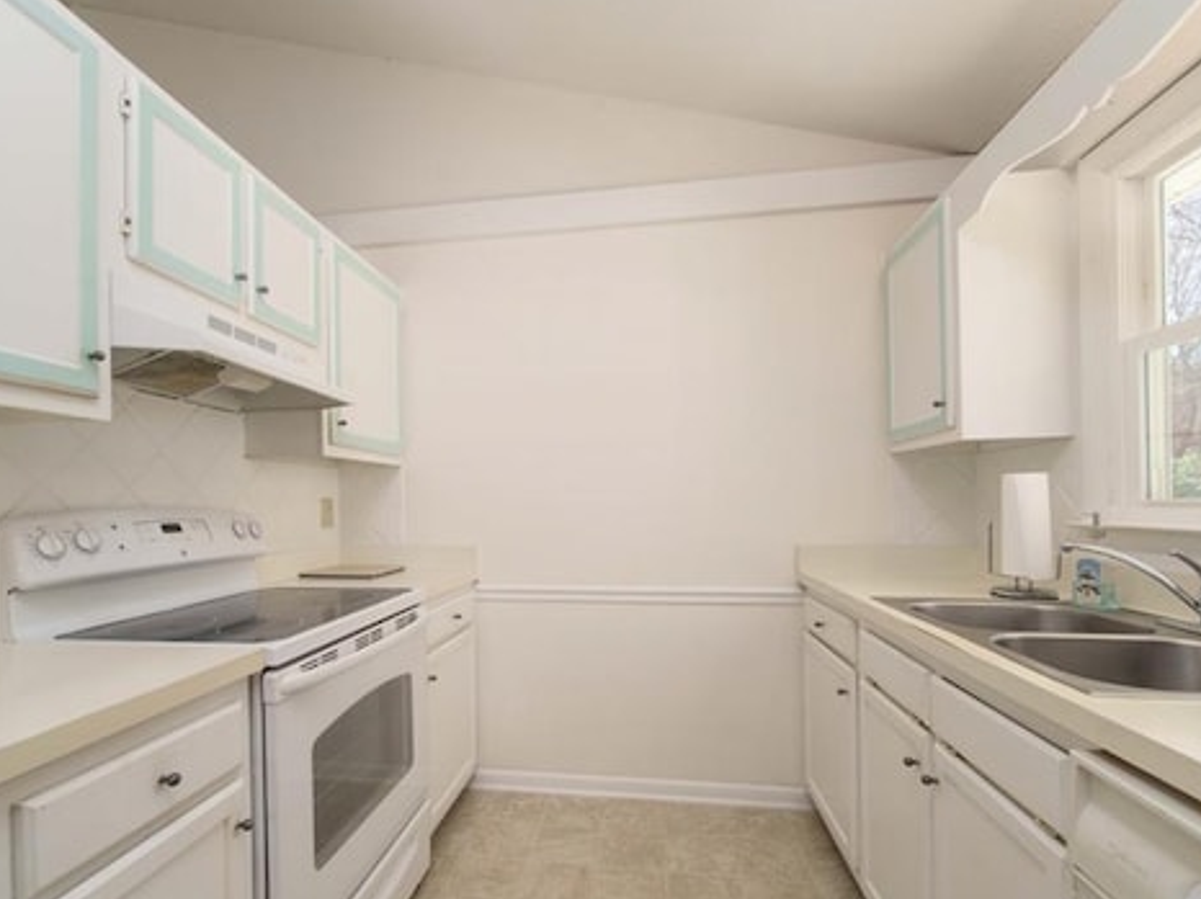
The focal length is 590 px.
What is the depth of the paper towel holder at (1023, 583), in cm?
169.7
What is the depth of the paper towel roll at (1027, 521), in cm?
157.7
